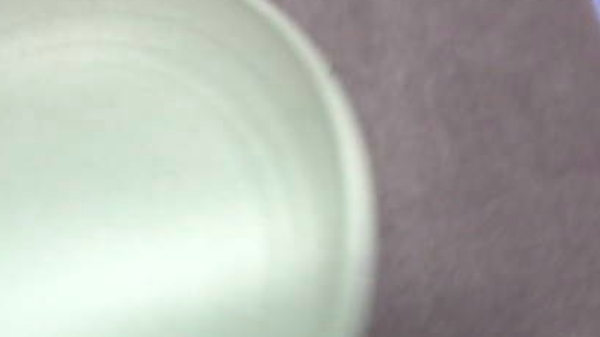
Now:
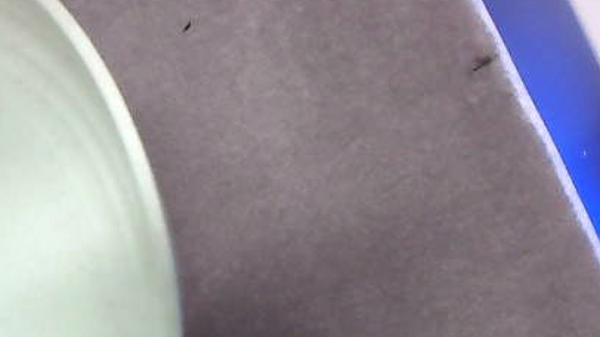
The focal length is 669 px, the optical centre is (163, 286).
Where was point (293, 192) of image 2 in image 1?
[418, 244]
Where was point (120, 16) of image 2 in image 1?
hidden
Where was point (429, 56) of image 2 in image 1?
[580, 132]
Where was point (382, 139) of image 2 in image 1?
[520, 205]
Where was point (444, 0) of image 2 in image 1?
out of view
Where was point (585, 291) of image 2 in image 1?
out of view
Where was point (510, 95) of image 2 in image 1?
out of view
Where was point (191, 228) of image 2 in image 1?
hidden
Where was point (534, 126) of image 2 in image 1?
out of view
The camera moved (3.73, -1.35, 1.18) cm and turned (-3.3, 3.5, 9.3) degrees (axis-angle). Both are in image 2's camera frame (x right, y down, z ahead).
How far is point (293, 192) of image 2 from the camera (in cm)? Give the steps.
In image 1: (418, 244)
Lens distortion: small
Corrected for the turn = (418, 244) rotated by (3.3, -3.5, -9.3) degrees = (361, 170)
Parallax in x = 361 - 293 = 68 px
Pixels from centre = 361 - 163 = 198 px
Depth = (focal length · move right - pixels from centre · move ahead) / parallax = (669 · 3.73 - 198 · 1.18) / 68 = (2495.37 - 233.64) / 68 = 2261.73 / 68 = 33.3 cm
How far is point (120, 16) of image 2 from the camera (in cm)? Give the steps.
In image 1: hidden, so can't triangulate
Depth by eye ≈ 40.9 cm
